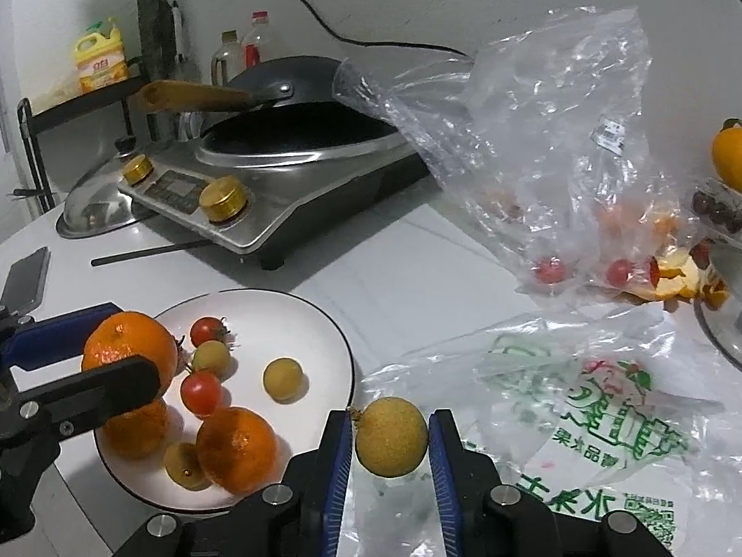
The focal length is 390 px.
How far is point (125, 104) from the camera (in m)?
0.85
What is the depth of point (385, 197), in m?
0.47
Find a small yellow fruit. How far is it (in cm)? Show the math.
Pixel: (392, 437)
Endpoints: (391, 396), (391, 477)
Size in the image = 477 - 396 = 81 px
Actual size ~ 2.6 cm
Distance from the camera = focal length * actual size / size in the image = 390 * 2.6 / 81 = 12.5 cm
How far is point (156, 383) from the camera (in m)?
0.12
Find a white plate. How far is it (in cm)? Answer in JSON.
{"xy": [269, 326], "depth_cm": 27.7}
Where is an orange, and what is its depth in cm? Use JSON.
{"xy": [238, 446], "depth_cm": 17.3}
